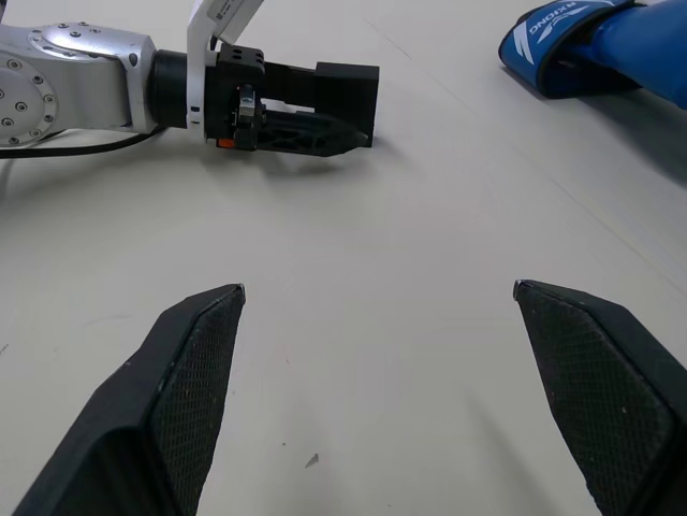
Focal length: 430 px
Looking at the spot at (302, 211) and the spot at (554, 289), what sits nearer the lens is the spot at (554, 289).
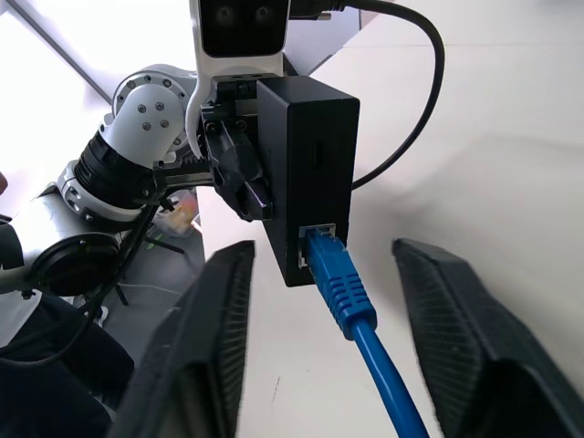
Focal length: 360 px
Looking at the spot at (411, 274) and the spot at (105, 276), what sits nearer the lens is the spot at (411, 274).
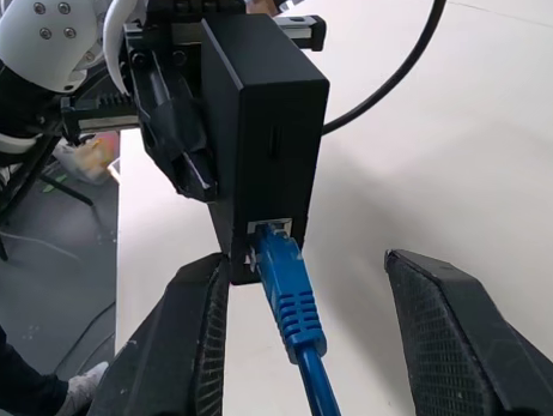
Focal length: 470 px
Looking at the spot at (454, 245) and the spot at (93, 126), what sits nearer the lens is the spot at (93, 126).
